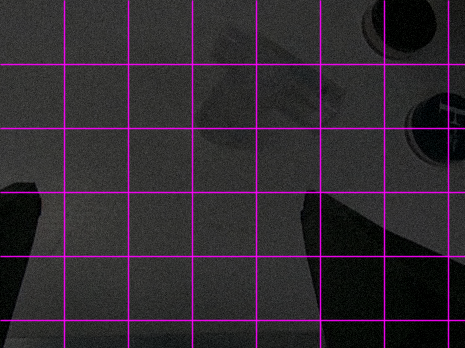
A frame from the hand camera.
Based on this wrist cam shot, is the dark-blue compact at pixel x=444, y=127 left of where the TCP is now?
No
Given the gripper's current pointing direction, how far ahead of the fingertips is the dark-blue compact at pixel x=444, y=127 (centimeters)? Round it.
21
